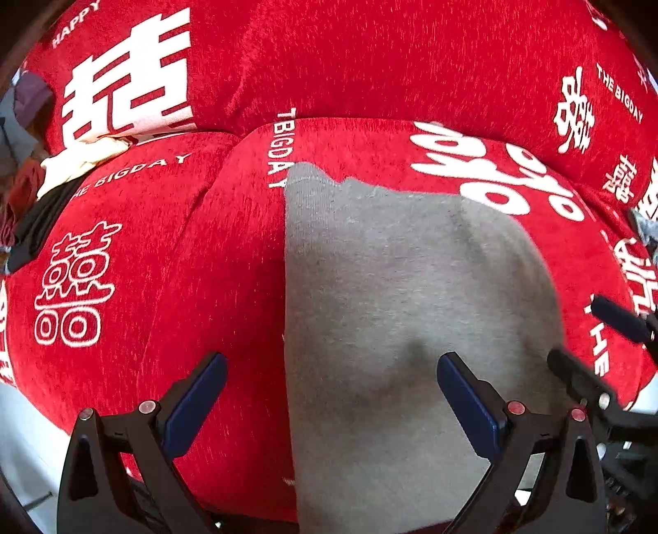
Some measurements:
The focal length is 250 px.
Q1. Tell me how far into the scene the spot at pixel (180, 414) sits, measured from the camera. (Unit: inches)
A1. 2.5 inches.

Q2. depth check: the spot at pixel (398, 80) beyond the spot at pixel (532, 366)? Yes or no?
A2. Yes.

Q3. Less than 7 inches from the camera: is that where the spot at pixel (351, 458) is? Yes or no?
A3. Yes.

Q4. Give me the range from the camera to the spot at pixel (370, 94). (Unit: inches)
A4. 11.8 inches.

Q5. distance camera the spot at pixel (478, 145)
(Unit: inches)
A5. 12.9 inches.

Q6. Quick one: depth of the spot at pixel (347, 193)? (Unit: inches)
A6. 7.6 inches.

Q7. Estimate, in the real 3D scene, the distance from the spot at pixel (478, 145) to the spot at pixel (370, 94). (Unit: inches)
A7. 7.7 inches.

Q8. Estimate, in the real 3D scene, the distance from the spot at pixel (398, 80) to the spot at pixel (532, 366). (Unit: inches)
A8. 15.0 inches.

